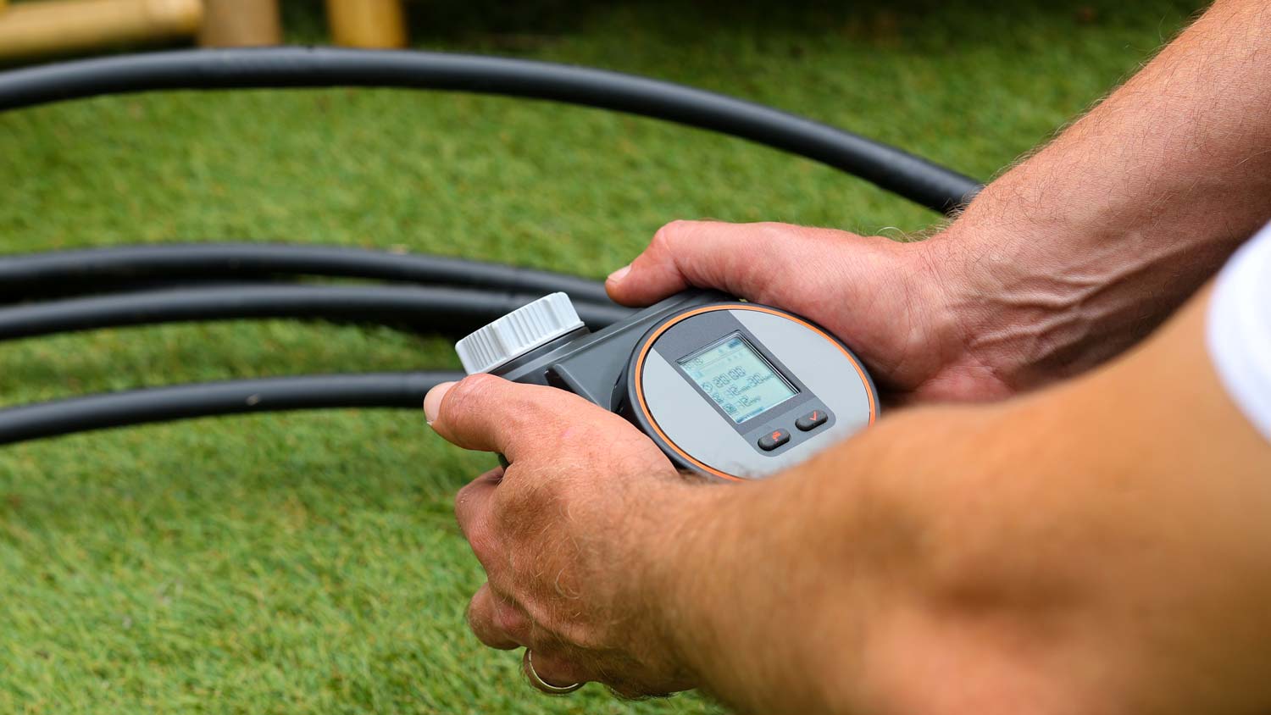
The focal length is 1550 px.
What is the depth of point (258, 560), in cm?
63.9
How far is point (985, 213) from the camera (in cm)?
54.0
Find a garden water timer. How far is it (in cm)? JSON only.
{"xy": [691, 374], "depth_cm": 48.4}
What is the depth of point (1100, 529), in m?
0.307
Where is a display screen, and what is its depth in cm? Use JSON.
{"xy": [737, 377], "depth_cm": 48.7}
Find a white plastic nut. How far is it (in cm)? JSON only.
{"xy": [518, 333], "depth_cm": 48.8}
